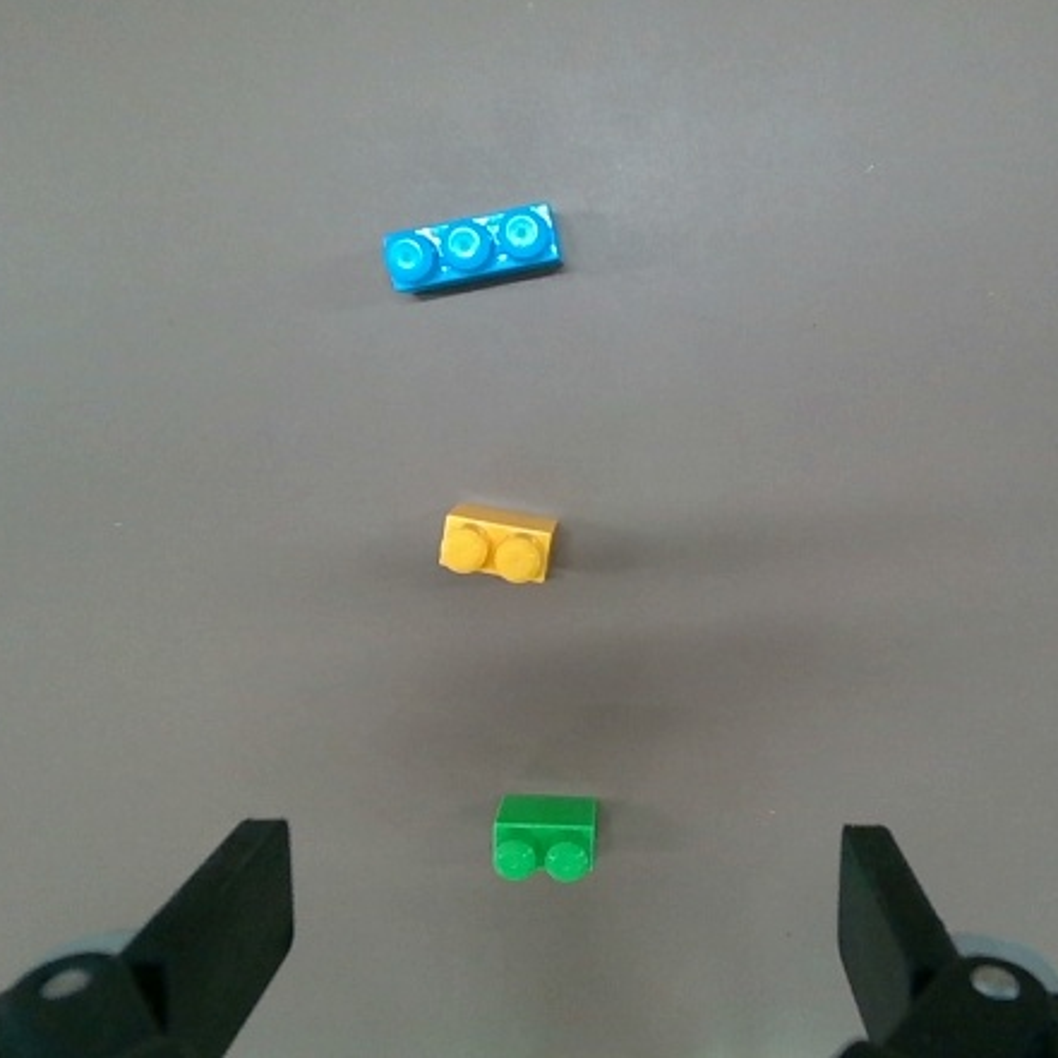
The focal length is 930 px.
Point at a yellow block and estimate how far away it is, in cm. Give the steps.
Location: (485, 540)
Edge pixels: (445, 534), (551, 553)
Span in the image = √((551 − 445)² + (553 − 534)²) = 108 px
Actual span ≈ 6.2 cm
Depth = focal length × actual span / span in the image = 930 × 6.2 / 108 = 53.4 cm
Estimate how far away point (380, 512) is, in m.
0.581
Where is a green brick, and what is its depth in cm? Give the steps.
Location: (543, 831)
Edge pixels: (492, 836), (595, 840)
Span in the image = √((595 − 492)² + (840 − 836)²) = 103 px
Actual span ≈ 6.5 cm
Depth = focal length × actual span / span in the image = 930 × 6.5 / 103 = 58.7 cm
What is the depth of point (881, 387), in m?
0.567
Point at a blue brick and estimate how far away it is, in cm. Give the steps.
Location: (507, 243)
Edge pixels: (388, 267), (557, 234)
Span in the image = √((557 − 388)² + (267 − 234)²) = 172 px
Actual span ≈ 9.4 cm
Depth = focal length × actual span / span in the image = 930 × 9.4 / 172 = 50.8 cm
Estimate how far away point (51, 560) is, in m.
0.586
